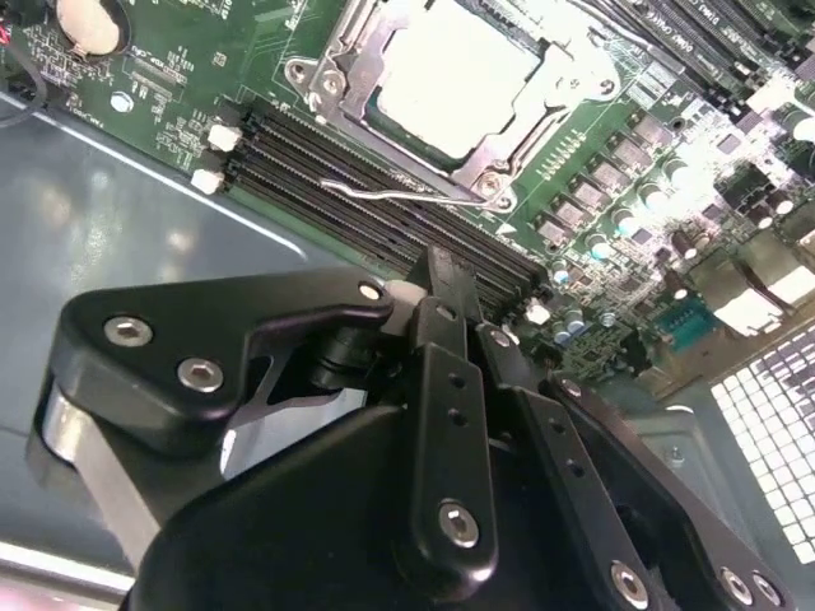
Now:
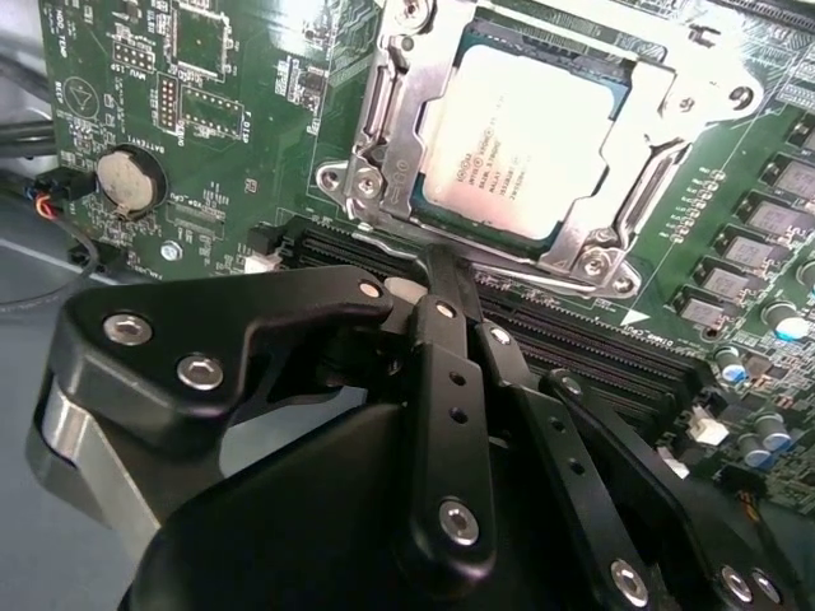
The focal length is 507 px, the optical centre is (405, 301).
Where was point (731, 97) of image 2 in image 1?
[601, 85]
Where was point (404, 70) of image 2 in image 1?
[384, 1]
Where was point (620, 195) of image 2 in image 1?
[519, 138]
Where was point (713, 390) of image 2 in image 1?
[546, 286]
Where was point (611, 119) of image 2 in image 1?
[525, 80]
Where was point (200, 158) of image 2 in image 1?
[172, 20]
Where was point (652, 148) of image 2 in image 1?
[547, 108]
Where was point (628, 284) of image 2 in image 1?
[507, 203]
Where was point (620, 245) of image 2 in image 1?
[510, 173]
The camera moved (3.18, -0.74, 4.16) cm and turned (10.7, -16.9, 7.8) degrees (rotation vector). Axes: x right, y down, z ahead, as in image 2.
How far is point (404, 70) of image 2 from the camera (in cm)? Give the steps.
In image 1: (384, 1)
Lens distortion: small
Without the rotation = (384, 1) rotated by (-10.7, 16.9, -7.8) degrees = (499, 108)
Parallax in x = 499 − 404 = 95 px
Pixels from centre = 499 − 405 = 94 px
Depth = (focal length × move right − pixels from centre × move ahead) ÷ parallax = (507 × 3.18 − 94 × 4.16) ÷ 95 = (1612.26 − 391.04) ÷ 95 = 1221.22 ÷ 95 = 12.9 cm
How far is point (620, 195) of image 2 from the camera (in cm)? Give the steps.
In image 1: (519, 138)
Lens distortion: small
Without the rotation = (519, 138) rotated by (-10.7, 16.9, -7.8) degrees = (663, 201)
Parallax in x = 663 − 620 = 43 px
Pixels from centre = 663 − 405 = 258 px
Depth = (focal length × move right − pixels from centre × move ahead) ÷ parallax = (507 × 3.18 − 258 × 4.16) ÷ 43 = (1612.26 − 1073.28) ÷ 43 = 538.98 ÷ 43 = 12.5 cm
